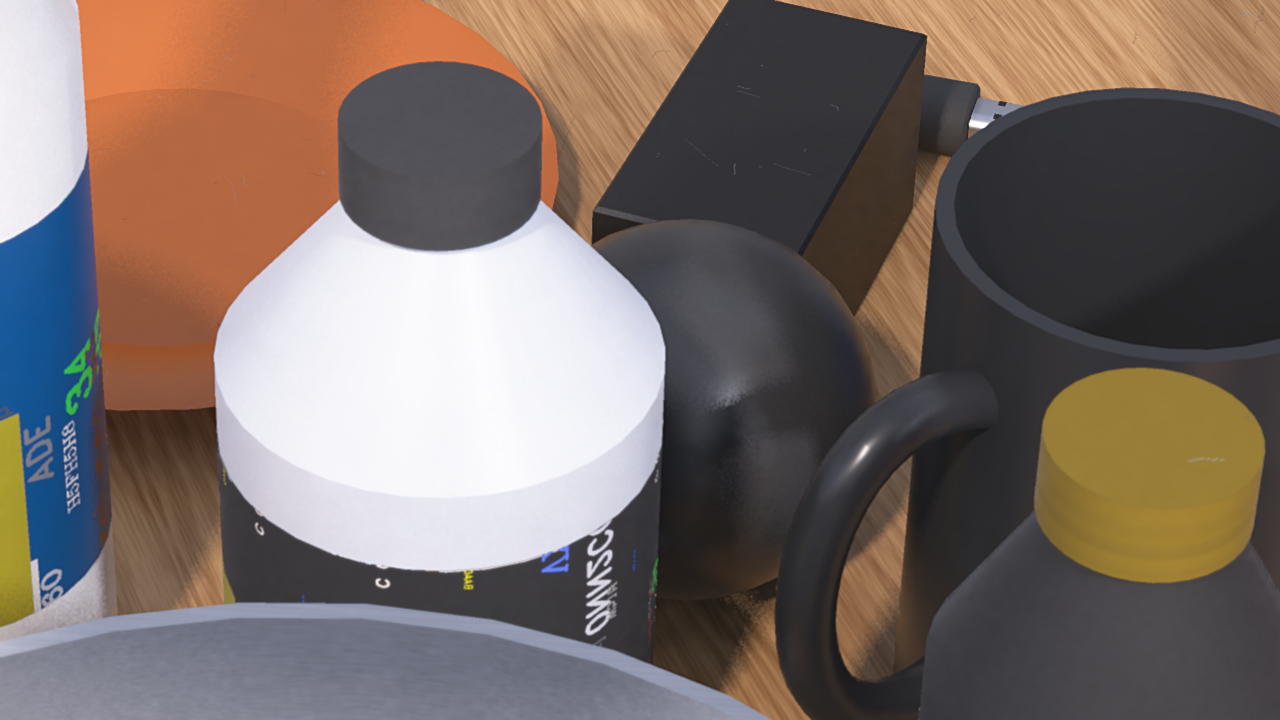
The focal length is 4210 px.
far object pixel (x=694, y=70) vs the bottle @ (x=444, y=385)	pixel (x=694, y=70)
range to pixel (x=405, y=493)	61.5 cm
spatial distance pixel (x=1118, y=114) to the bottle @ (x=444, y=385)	14.0 cm
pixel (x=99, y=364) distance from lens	67.7 cm
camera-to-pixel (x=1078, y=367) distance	64.2 cm
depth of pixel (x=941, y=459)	67.7 cm
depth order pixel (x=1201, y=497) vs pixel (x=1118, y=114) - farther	pixel (x=1118, y=114)
